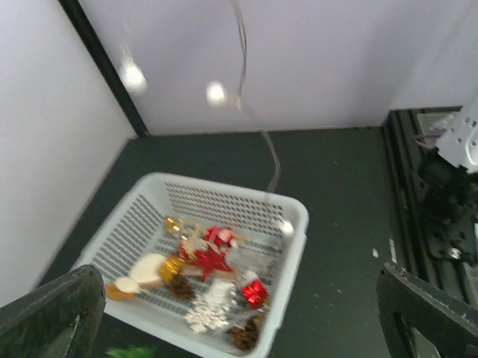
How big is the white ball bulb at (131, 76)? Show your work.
Physical span ≈ 9.4 cm
Endpoints: (124, 61), (140, 93)
Span in the image = √((140 - 124)² + (93 - 61)²) = 36 px
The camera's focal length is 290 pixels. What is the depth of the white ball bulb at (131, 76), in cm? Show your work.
Depth = focal length × physical span / span in the image = 290 × 9.4 / 36 = 75.7 cm
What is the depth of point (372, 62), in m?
0.66
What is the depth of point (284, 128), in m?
0.85
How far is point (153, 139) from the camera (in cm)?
86.9
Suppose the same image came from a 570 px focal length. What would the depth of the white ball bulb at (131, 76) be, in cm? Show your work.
Depth = focal length × physical span / span in the image = 570 × 9.4 / 36 = 148.8 cm
